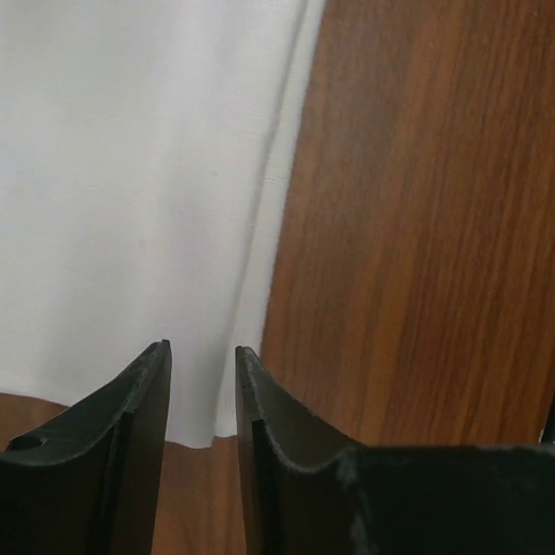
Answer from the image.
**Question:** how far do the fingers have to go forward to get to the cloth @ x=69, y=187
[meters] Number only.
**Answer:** 0.066

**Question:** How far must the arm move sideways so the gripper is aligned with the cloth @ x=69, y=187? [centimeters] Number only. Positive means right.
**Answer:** -5.4

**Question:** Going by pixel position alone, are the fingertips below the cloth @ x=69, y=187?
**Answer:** yes

